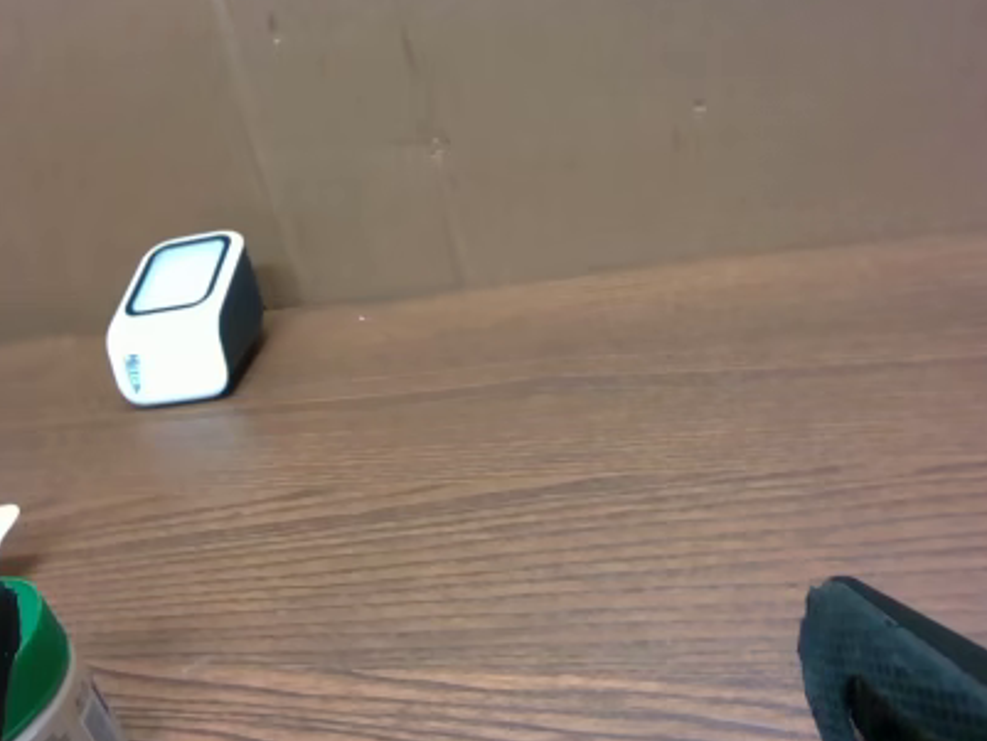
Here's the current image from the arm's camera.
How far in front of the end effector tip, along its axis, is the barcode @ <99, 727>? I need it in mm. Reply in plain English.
The forward offset of the barcode @ <99, 727> from the gripper's fingertips along the approach axis is 129 millimeters.
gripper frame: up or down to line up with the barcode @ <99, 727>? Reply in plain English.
In the gripper's frame, the vertical direction toward the barcode @ <99, 727> is down.
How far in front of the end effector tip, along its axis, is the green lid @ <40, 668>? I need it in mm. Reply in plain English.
The forward offset of the green lid @ <40, 668> from the gripper's fingertips along the approach axis is 118 millimeters.
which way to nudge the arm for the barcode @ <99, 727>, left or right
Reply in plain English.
To reach the barcode @ <99, 727>, the hand has to go left.
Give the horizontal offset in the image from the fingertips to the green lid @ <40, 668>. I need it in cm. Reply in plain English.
To line the gripper up with the green lid @ <40, 668>, it needs to move 13 centimeters to the left.
